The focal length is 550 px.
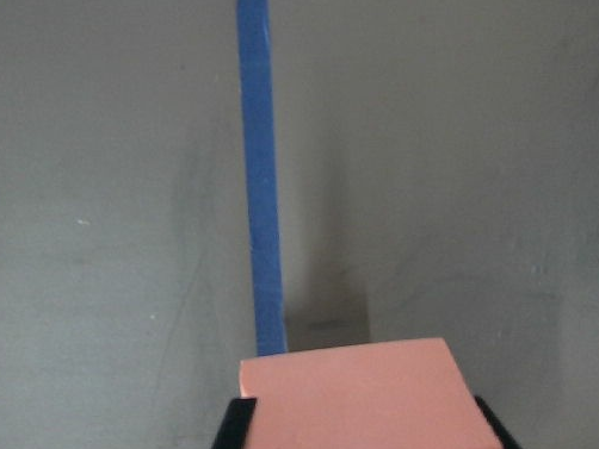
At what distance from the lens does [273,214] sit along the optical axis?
18.7 cm

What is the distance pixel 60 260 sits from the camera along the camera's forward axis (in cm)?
19.0

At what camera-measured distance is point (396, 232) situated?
18.8 centimetres

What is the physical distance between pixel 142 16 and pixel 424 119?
3.75 inches

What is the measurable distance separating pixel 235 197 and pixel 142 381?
7.5 cm

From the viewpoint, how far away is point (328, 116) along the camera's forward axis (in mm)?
181

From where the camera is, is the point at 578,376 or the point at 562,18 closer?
the point at 562,18

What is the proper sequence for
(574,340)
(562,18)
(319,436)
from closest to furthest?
(319,436) < (562,18) < (574,340)

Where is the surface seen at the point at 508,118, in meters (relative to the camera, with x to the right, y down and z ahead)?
(0.069, -0.035, 0.180)

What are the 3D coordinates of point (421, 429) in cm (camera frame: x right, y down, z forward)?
(2.9, 4.8, 12.9)

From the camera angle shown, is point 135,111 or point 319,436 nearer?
point 319,436

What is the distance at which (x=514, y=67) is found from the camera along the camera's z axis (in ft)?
0.582

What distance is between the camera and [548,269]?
0.190 m

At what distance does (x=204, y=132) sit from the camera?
182 millimetres

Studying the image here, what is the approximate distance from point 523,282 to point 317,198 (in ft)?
0.254

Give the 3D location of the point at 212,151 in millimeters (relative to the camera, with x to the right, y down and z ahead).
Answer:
(-28, -24, 183)

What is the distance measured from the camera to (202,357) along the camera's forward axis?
0.196 meters

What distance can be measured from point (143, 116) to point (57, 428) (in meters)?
0.117

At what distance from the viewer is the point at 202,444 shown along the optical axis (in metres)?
0.203

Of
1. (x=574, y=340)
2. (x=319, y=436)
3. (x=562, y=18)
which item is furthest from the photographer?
(x=574, y=340)

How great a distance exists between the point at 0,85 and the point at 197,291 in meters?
0.092

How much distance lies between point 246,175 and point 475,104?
79 mm
